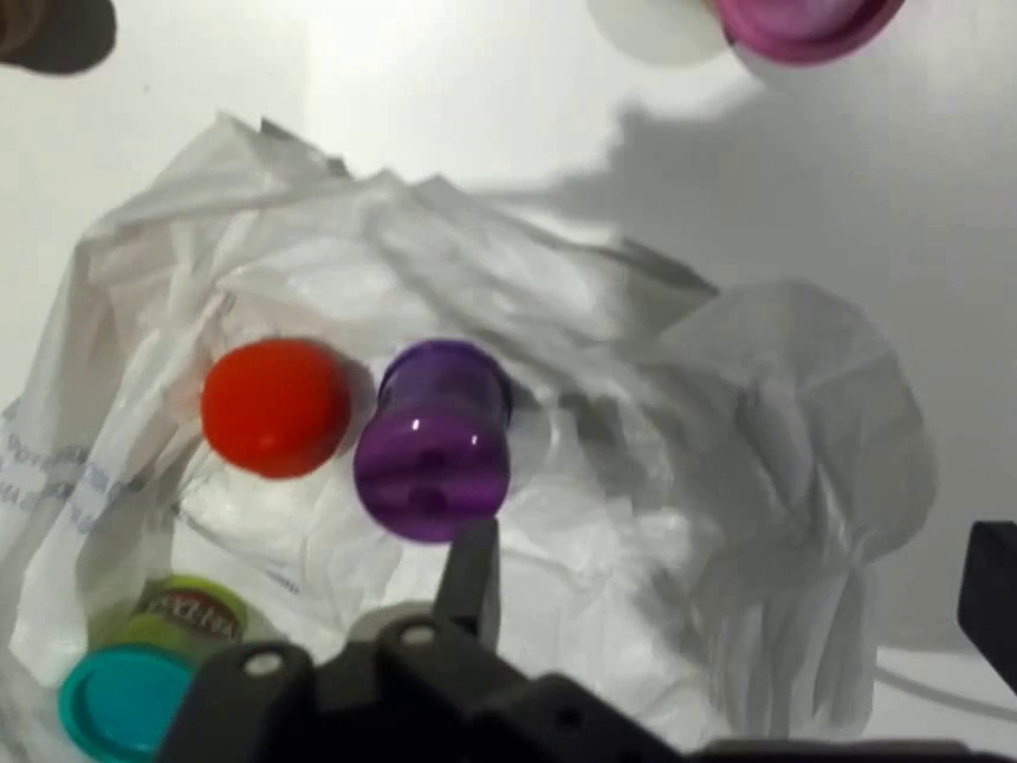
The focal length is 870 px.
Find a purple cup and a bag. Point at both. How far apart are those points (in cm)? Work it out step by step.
Purple cup: at (433, 447), depth: about 24.6 cm
Bag: at (723, 469), depth: about 28.7 cm
Gap across the image: about 9.0 cm
Depth gap = 28.7 - 24.6 = 4.1 cm
Straight-line distance = sqrt(gap across the image^2 + depth gap^2) = sqrt(9.0^2 + 4.1^2) = 9.9 cm
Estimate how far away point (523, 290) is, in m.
0.278
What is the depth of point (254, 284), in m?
0.270
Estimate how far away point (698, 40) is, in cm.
25.9
